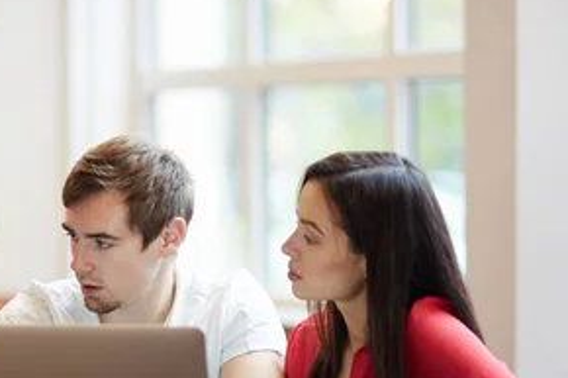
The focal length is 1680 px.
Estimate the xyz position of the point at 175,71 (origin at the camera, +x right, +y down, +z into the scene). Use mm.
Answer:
(-320, -345, 4941)

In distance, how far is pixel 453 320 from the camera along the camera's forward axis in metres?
2.49

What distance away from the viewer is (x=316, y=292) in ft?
8.39

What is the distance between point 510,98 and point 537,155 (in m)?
0.14

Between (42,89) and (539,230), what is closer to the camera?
(539,230)

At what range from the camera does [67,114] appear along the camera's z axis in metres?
4.99

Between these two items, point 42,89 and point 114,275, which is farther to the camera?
point 42,89

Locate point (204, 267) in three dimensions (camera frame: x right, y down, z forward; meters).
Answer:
(-0.23, 0.23, 4.90)

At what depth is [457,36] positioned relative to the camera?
4120 millimetres

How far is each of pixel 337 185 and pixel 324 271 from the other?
0.13 meters

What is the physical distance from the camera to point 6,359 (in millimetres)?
2175

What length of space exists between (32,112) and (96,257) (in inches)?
93.2

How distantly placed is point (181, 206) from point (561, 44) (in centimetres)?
109

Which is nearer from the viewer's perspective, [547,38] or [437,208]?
[437,208]

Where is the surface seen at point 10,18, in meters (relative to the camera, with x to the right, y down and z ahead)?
(-0.83, -0.52, 5.09)

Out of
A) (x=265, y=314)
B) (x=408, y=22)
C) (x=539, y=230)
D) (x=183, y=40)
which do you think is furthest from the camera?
(x=183, y=40)

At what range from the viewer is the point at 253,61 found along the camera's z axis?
185 inches

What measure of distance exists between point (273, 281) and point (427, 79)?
81 centimetres

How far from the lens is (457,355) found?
94.4 inches

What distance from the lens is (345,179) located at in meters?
2.55

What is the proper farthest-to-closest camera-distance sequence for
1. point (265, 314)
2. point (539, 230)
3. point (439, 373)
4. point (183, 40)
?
1. point (183, 40)
2. point (539, 230)
3. point (265, 314)
4. point (439, 373)

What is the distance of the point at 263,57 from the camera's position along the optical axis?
4.71m

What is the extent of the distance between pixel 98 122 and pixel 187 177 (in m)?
2.16
